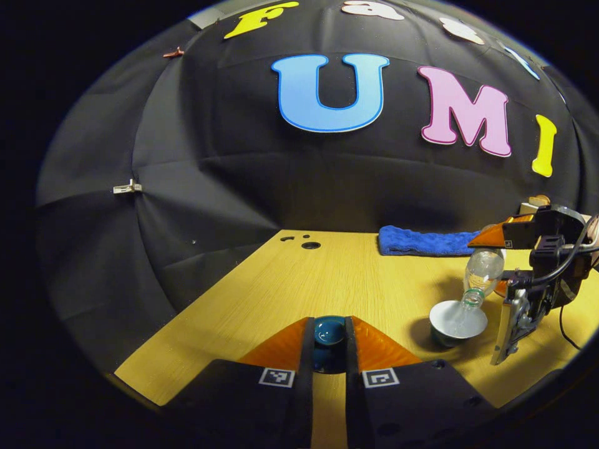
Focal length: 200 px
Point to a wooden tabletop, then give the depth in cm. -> column 325, row 274, 39.0 cm
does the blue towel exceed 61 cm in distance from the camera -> no
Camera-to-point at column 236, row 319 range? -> 25.7 cm
